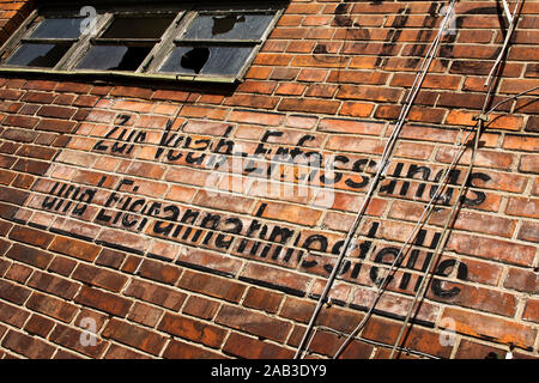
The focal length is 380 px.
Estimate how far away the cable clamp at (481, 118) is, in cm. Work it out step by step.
Edges: (473, 117), (488, 118)
Actual size: about 5.8 cm
Size in pixels = sqrt((488 - 473)^2 + (118 - 117)^2) = 15 px
Distance from the camera = focal length * actual size / size in pixels = 380 * 5.8 / 15 = 146.9 cm
